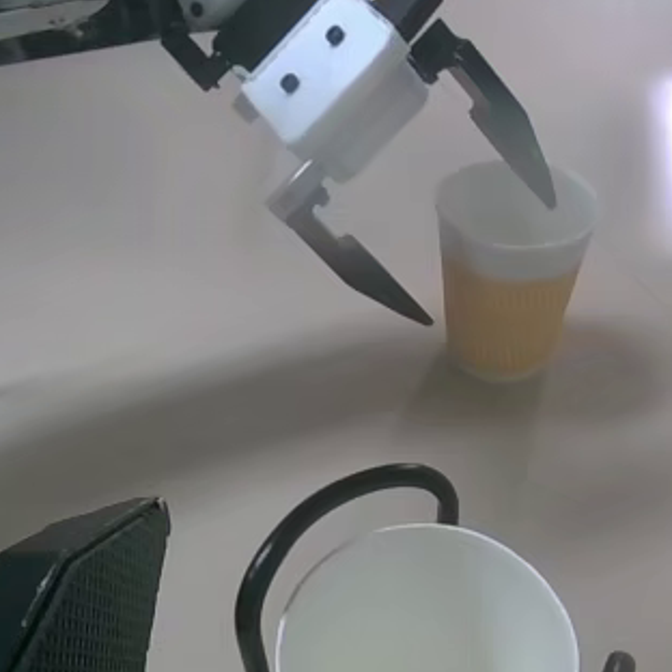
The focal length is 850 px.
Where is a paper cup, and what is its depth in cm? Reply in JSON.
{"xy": [511, 250], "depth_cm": 35.4}
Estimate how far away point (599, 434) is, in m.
0.399
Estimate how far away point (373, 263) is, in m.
0.337
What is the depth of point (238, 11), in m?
0.284
